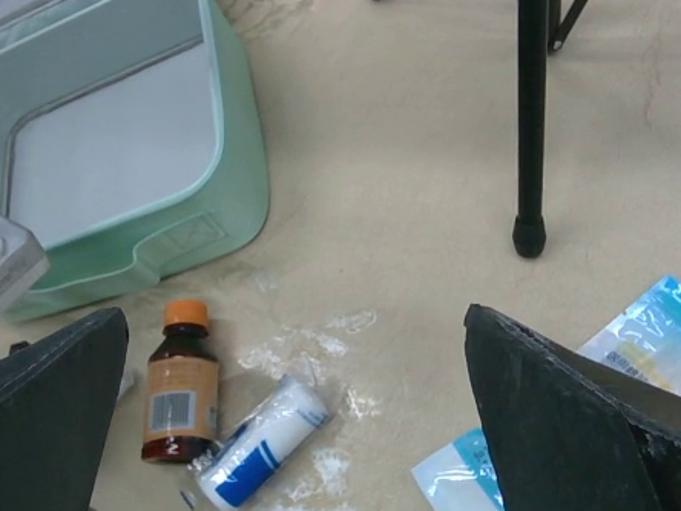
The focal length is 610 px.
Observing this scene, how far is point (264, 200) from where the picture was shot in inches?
16.79

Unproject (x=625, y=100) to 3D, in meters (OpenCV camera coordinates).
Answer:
(0.179, -0.098, 0.391)

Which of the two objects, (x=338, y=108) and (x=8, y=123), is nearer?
(x=338, y=108)

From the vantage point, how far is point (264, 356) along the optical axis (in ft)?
1.285

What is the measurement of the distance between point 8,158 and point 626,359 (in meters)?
0.522

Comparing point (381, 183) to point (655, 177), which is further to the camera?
point (381, 183)

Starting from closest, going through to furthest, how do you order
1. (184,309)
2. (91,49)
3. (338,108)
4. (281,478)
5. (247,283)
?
(281,478) → (184,309) → (247,283) → (338,108) → (91,49)

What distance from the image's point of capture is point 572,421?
3.71 inches

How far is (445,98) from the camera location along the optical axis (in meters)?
0.431

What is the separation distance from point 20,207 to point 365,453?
368 mm

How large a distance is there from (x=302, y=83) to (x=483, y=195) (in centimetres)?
17.7

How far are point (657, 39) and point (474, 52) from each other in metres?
0.115

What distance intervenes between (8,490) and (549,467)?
86mm

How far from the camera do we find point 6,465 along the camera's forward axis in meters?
0.087

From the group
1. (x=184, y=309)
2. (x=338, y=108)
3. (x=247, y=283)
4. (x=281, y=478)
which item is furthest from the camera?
(x=338, y=108)

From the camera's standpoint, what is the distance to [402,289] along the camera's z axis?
1.257 ft

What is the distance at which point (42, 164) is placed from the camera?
1.711ft

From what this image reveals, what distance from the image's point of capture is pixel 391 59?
459 mm

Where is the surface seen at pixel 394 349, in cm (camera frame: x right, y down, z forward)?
(3.2, 5.6, 36.9)

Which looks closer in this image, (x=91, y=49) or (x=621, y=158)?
(x=621, y=158)

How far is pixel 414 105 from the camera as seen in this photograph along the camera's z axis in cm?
43.6

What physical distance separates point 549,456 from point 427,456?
249 millimetres

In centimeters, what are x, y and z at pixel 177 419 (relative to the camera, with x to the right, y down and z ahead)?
(-9.5, 9.5, 34.5)
